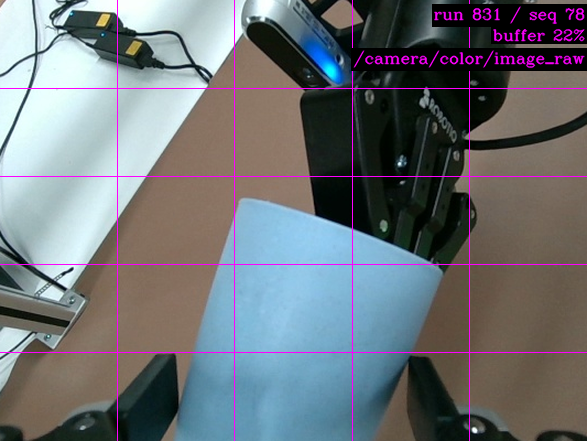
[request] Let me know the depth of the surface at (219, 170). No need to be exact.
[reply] Looks like 68 cm.
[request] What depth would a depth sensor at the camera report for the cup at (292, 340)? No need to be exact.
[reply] Close to 12 cm.
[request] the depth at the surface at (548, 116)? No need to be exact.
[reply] Approximately 59 cm.
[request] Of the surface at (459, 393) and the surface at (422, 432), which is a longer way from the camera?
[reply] My answer is the surface at (459, 393).
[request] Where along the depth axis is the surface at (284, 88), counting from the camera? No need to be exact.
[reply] About 71 cm from the camera.
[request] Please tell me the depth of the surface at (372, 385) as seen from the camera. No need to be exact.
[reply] That's 13 cm.
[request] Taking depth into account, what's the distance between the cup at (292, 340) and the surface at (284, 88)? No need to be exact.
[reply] Just about 64 cm.
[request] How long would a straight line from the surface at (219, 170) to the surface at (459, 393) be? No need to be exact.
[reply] About 46 cm apart.
